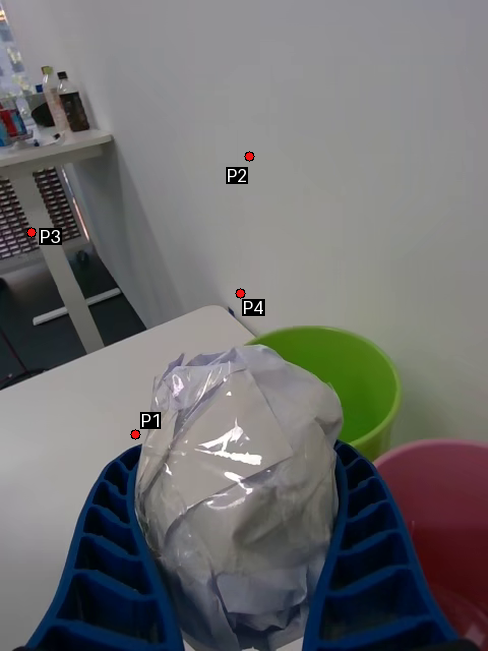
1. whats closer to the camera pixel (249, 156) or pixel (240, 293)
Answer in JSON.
{"answer": "pixel (249, 156)"}
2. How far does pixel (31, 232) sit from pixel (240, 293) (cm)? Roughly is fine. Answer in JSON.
{"answer_cm": 294}
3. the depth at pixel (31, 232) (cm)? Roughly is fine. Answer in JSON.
{"answer_cm": 315}
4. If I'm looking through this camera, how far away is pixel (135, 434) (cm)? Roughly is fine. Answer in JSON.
{"answer_cm": 63}
